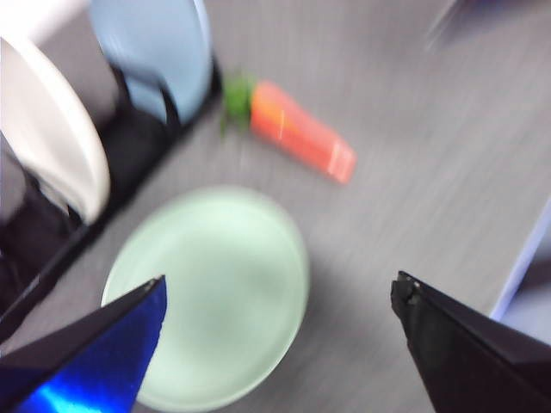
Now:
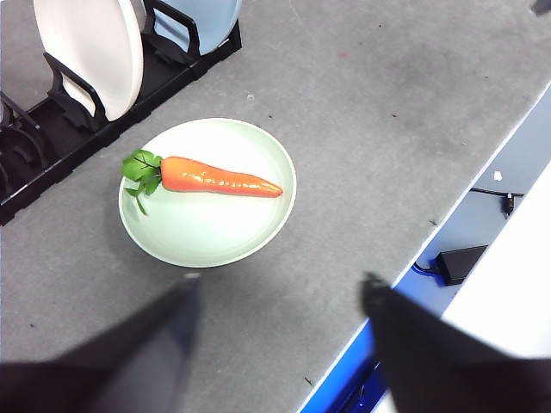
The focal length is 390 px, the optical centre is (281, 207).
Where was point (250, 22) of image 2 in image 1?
[237, 72]
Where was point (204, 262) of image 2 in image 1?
[204, 399]
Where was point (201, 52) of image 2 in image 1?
[182, 122]
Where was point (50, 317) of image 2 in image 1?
out of view
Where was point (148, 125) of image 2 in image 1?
[133, 214]
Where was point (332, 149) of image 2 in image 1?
[347, 215]
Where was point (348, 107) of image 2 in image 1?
[360, 158]
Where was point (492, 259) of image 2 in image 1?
out of view
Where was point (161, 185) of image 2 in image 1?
hidden
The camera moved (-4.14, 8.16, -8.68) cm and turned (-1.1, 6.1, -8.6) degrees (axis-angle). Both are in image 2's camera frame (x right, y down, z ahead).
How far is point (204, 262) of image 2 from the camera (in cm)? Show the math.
In image 1: (204, 399)
Lens distortion: small
Without the rotation = (204, 399) rotated by (1.1, -6.1, 8.6) degrees = (133, 379)
Disparity in y = 379 − 262 = 117 px
Pixels from centre = 379 − 207 = 172 px
Depth = (focal length × move down − pixels from centre × move ahead) / disparity = (390 × 8.16 − 172 × (-8.68)) / 117 = (3182.4 − (-1492.96)) / 117 = 4675.36 / 117 = 40.0 cm
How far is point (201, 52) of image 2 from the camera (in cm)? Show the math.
In image 1: (182, 122)
Lens distortion: small
Without the rotation = (182, 122) rotated by (1.1, -6.1, 8.6) degrees = (151, 94)
Disparity in x = 151 − 201 = -50 px
Pixels from centre = 151 − 281 = -130 px
Depth = (focal length × move right − pixels from centre × move ahead) / disparity = (390 × (-4.14) − (-130) × (-8.68)) / (-50) = (-1614.6 − 1128.4) / (-50) = -2743 / (-50) = 54.9 cm
